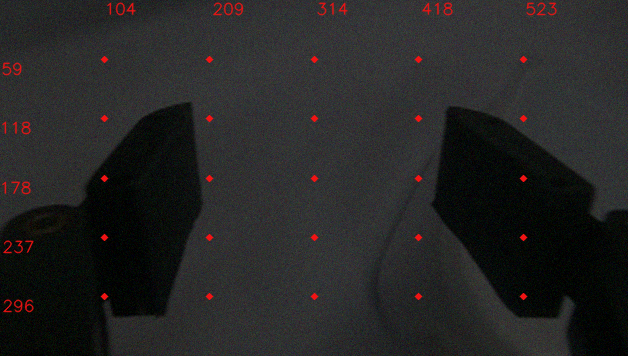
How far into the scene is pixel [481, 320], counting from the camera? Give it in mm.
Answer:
192
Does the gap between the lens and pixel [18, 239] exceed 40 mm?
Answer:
Yes
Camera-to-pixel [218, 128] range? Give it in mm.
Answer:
193
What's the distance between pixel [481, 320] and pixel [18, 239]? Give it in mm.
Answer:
174
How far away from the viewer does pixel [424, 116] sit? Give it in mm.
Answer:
239
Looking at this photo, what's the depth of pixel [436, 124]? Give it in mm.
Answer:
240
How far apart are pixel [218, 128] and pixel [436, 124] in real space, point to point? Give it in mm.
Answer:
113
